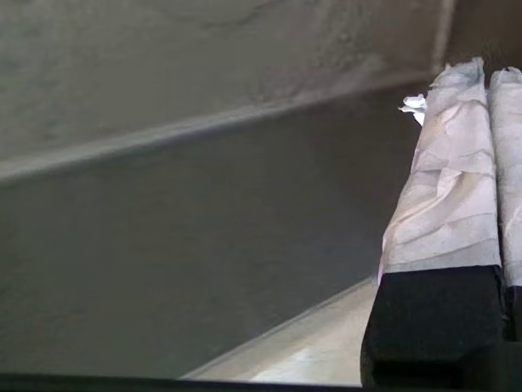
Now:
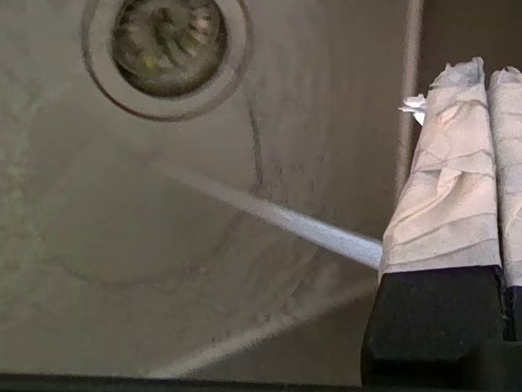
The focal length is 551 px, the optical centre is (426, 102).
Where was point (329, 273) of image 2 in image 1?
[380, 50]
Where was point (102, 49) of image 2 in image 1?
out of view
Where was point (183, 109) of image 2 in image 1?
out of view
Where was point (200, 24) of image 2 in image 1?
out of view
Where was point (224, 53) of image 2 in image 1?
out of view
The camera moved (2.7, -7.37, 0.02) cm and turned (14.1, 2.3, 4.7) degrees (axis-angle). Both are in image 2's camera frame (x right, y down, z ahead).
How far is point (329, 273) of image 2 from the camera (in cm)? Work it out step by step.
Same point in image 1: (380, 50)
Lens distortion: small
Without the rotation = (380, 50) rotated by (-14.1, -2.3, -4.7) degrees = (359, 191)
Parallax in y = 191 − 273 = -82 px
Pixels from centre = 191 − 102 = 89 px
Depth = (focal length × move down − pixels from centre × move ahead) / parallax = (551 × (-7.37) − 89 × 0.02) / (-82) = (-4060.87 − 1.78) / (-82) = -4062.65 / (-82) = 49.5 cm
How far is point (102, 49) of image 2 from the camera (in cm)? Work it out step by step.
Same point in image 1: out of view, so can't triangulate
Depth by eye ≈ 34.7 cm
